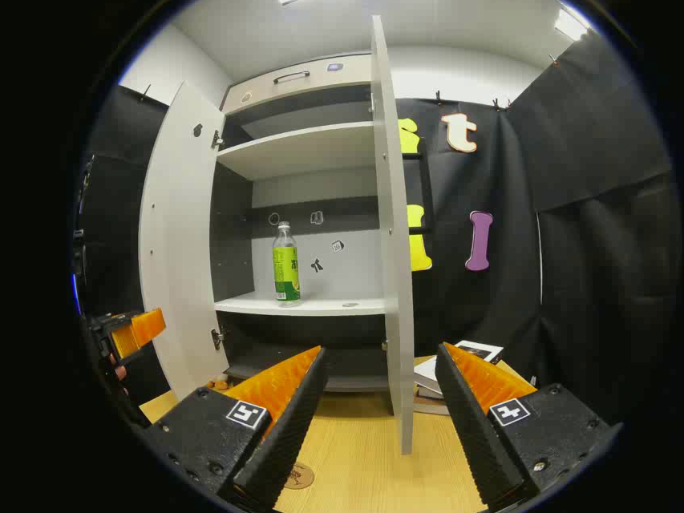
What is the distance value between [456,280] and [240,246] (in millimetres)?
870

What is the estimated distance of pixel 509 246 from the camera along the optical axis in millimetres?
921

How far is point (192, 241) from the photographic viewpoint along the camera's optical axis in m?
0.49

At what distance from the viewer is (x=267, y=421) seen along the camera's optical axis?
67mm

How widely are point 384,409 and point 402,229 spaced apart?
52.2 cm

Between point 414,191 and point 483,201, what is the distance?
33.7cm

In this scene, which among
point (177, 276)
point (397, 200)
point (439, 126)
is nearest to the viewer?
point (397, 200)

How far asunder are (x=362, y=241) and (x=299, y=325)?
39.3 centimetres

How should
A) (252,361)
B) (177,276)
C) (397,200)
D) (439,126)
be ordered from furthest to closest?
(439,126) > (252,361) > (177,276) > (397,200)

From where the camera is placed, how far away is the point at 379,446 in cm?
33.4

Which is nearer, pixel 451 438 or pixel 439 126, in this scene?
pixel 451 438

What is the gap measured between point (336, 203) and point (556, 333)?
117.8 cm

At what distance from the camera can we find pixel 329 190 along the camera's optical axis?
73.3cm

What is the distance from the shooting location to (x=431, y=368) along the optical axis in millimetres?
505

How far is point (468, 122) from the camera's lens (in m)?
0.92

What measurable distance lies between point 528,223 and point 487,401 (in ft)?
3.92

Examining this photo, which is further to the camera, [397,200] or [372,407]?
[372,407]

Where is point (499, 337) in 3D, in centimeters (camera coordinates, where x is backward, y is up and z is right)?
(-93.2, -44.7, 75.8)

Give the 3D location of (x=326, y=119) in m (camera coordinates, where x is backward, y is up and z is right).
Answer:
(-0.617, 0.473, -0.064)

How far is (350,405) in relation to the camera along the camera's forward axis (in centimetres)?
51.3

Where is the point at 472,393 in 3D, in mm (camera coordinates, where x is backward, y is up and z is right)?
(-80, -70, 56)

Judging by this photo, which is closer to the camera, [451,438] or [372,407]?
[451,438]

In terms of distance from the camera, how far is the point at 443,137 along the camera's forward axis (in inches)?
37.43
